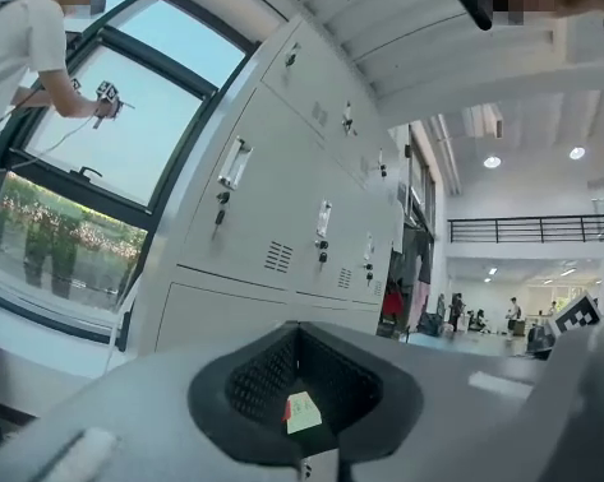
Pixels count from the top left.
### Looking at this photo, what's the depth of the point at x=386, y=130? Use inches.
Close to 35.0in.

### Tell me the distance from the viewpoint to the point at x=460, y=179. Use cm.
Somewhere near 560.3cm.

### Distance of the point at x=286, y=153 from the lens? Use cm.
43.3cm from the camera.

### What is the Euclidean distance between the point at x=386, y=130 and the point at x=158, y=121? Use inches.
I get 47.7in.

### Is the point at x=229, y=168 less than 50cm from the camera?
Yes

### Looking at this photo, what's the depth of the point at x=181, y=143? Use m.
It's 0.843m away.

